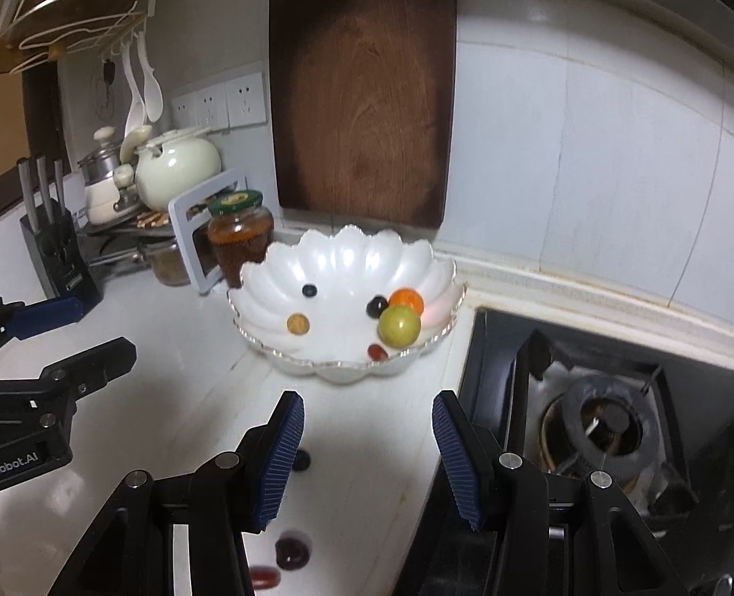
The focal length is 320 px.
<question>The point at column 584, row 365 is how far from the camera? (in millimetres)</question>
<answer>The z-distance from the camera to the point at column 584, row 365 is 284 millimetres.</answer>
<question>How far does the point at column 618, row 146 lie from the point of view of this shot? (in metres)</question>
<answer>In this image, the depth of the point at column 618, row 146 is roughly 0.288 metres.</answer>
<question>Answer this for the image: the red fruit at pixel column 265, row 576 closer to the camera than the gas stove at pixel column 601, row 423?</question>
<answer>Yes.</answer>
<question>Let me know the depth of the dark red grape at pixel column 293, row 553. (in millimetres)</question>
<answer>The estimated depth of the dark red grape at pixel column 293, row 553 from the camera is 179 millimetres.</answer>
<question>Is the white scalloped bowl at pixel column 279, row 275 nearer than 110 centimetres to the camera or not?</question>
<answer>Yes.</answer>
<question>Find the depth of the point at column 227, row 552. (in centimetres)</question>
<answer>The z-distance from the camera to the point at column 227, row 552 is 4.3 centimetres.</answer>
